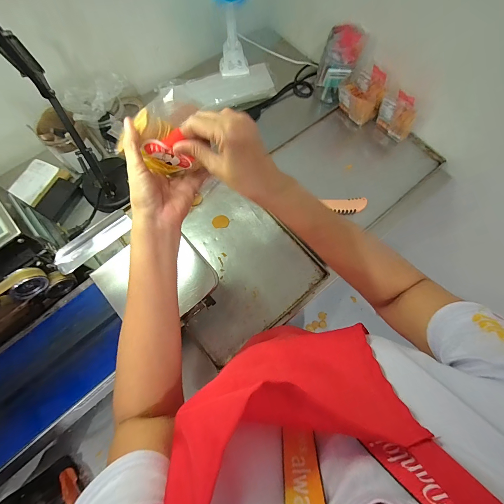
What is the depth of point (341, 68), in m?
0.677
